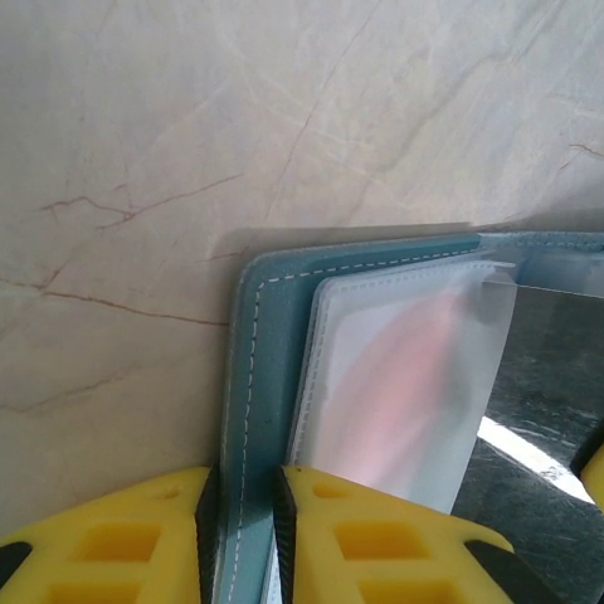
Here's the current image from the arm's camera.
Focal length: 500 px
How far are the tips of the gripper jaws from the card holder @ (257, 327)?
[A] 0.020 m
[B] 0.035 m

[B]

